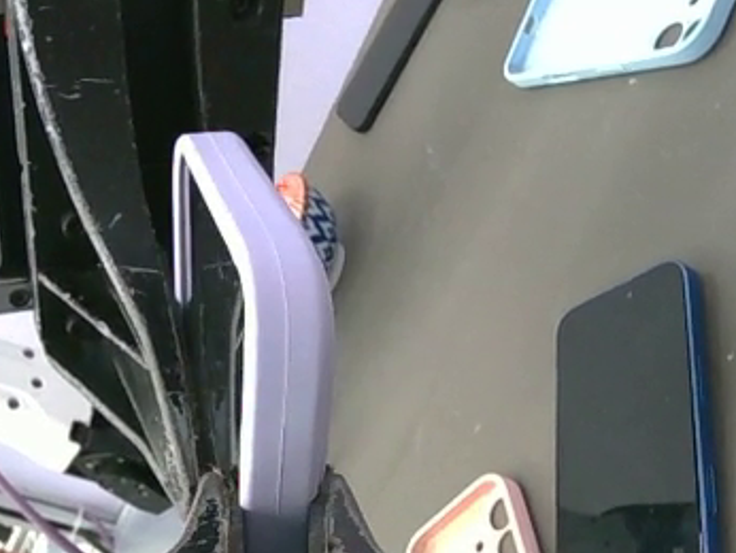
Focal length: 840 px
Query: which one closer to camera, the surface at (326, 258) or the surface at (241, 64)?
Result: The surface at (241, 64).
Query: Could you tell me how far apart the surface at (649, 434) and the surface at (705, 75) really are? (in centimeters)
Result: Around 16.6 cm.
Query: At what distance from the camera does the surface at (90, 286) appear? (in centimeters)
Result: Around 20.7 cm.
